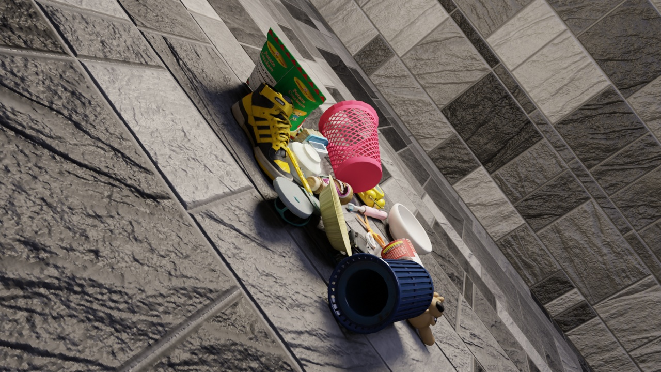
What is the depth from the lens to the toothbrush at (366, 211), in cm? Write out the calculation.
Opposite edges: (345, 205), (387, 216)
Actual size across the view ≈ 12.2 cm
Size in pixels = √((387 - 345)² + (216 - 205)²) = 43 px
Focal length ≈ 470 px
Distance = focal length × actual size / size in pixels = 470 × 12.2 / 43 = 133.3 cm
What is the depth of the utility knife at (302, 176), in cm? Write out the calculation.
Opposite edges: (286, 151), (319, 212)
Actual size across the view ≈ 15.2 cm
Size in pixels = √((319 - 286)² + (212 - 151)²) = 69 px
Distance = focal length × actual size / size in pixels = 470 × 15.2 / 69 = 103.5 cm
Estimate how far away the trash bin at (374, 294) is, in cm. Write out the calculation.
Opposite edges: (327, 293), (433, 293)
Actual size across the view ≈ 21.1 cm
Size in pixels = 433 - 327 = 106 px
Distance = focal length × actual size / size in pixels = 470 × 21.1 / 106 = 93.6 cm
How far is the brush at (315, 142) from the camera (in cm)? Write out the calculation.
Opposite edges: (297, 133), (327, 153)
Actual size across the view ≈ 9.9 cm
Size in pixels = √((327 - 297)² + (153 - 133)²) = 36 px
Distance = focal length × actual size / size in pixels = 470 × 9.9 / 36 = 129.2 cm
